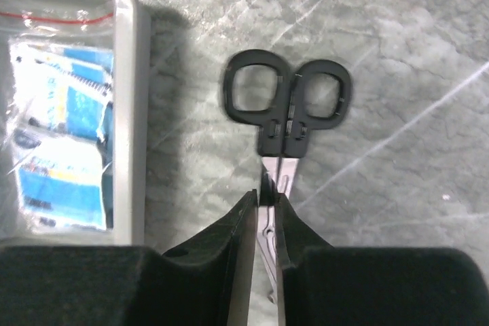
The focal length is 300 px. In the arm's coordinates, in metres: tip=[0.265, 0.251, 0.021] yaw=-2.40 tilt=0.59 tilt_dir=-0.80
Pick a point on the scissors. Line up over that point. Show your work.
Scissors: at (286, 122)
Going straight down, the gripper lands at: (265, 193)
Offset right in the image ≈ 0.010 m
Offset up in the image ≈ 0.037 m
Image right, in the arm's axes = (cos(yaw), sin(yaw)) = (cos(-2.40), sin(-2.40)) = (-0.737, -0.675)
Image up, in the arm's axes = (-sin(yaw), cos(yaw)) = (0.675, -0.737)
Move = offset right × image right + offset up × image up = 0.010 × (-0.737, -0.675) + 0.037 × (0.675, -0.737) = (0.018, -0.034) m
New position = tip + move = (0.265, 0.251) + (0.018, -0.034) = (0.283, 0.217) m
Length of the move = √(0.018² + (-0.034)²) = 0.038 m
Already lined up (within 0.02 m)? 0.038 ≥ 0.02, so no
